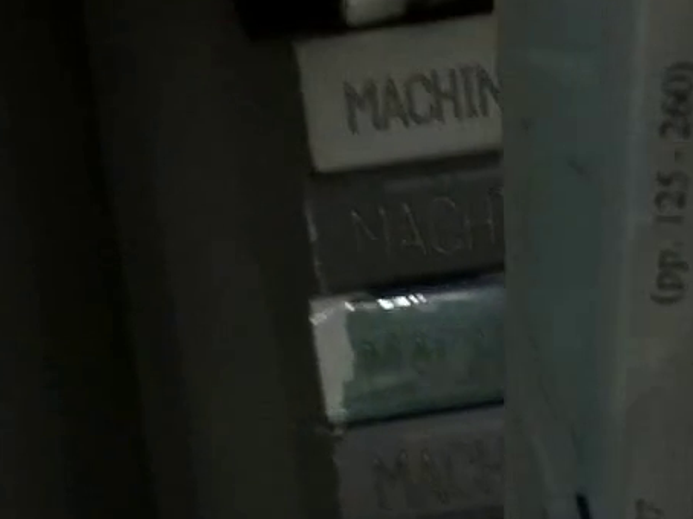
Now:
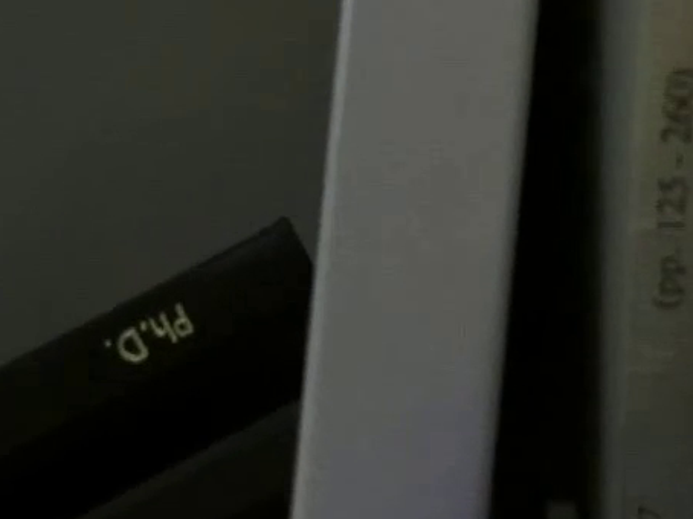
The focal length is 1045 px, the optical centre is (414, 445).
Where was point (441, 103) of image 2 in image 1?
out of view
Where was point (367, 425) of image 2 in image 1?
out of view
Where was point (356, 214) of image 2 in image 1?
out of view
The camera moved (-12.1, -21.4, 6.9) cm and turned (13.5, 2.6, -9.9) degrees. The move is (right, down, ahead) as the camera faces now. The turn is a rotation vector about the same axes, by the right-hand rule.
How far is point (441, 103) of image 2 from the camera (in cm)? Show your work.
In image 1: out of view, so can't triangulate
Estimated depth ~ 12.9 cm
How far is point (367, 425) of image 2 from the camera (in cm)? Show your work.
In image 1: out of view, so can't triangulate
Estimated depth ~ 12.9 cm
